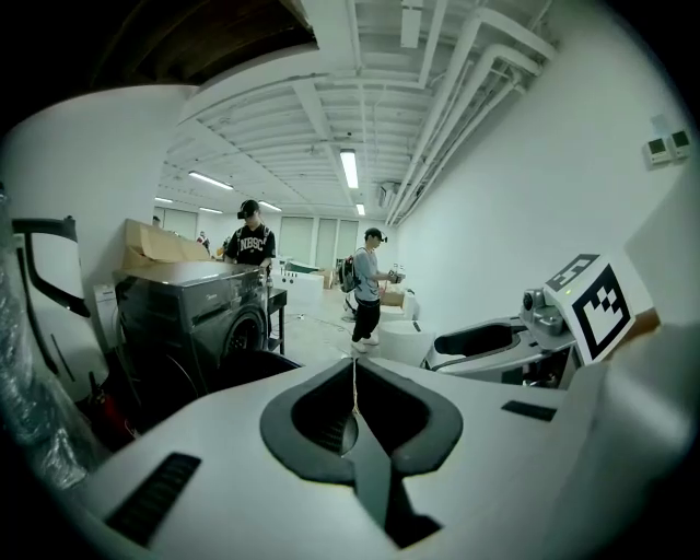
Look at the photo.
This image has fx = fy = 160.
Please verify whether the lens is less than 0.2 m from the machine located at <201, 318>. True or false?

false

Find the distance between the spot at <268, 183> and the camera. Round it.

I'd estimate 3.6 m.

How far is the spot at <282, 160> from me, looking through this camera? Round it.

The depth is 2.6 m.

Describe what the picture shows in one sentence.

A fisheye view over a pale gripper shows a white-walled room with pipes along the ceiling, a dark front-loading washing machine on the left, and two people wearing headgear and dark caps or visors.

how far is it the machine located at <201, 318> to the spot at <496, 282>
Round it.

Straight line: 1.6 m.

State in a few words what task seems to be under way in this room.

Testing or operating handheld grippers

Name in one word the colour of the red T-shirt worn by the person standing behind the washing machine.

Black

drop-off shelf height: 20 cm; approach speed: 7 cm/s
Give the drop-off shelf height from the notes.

The drop-off shelf height is 20 cm.

